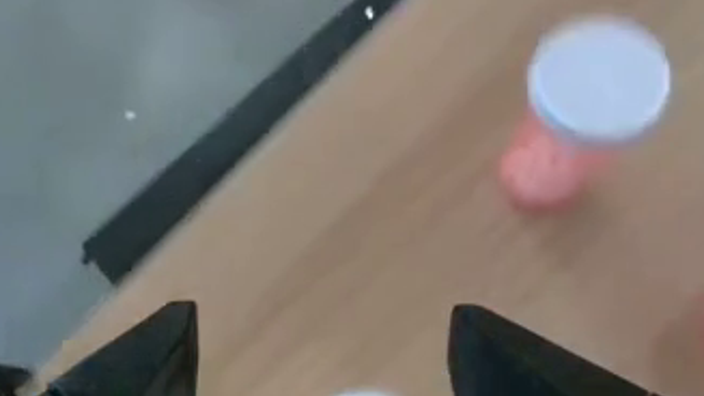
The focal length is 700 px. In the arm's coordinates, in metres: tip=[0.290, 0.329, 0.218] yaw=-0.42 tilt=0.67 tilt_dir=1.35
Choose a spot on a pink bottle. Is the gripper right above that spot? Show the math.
Pink bottle: pixel (597, 69)
Going straight down, the gripper lands at: (361, 379)
Error right in the picture ≈ 0.052 m
Error up in the picture ≈ 0.054 m
Picture right, in the arm's axes = (cos(yaw), sin(yaw)) = (cos(-0.42), sin(-0.42)) = (0.913, -0.408)
Picture up, in the arm's axes = (-sin(yaw), cos(yaw)) = (0.408, 0.913)
Move = error right × picture right + error up × picture up = 0.052 × (0.913, -0.408) + 0.054 × (0.408, 0.913) = (0.070, 0.028) m
Target = tip + move = (0.290, 0.329) + (0.070, 0.028) = (0.360, 0.357) m
Distance to move = √(0.070² + 0.028²) = 0.075 m
Lined up (within 0.02 m)? 0.075 ≥ 0.02, so no
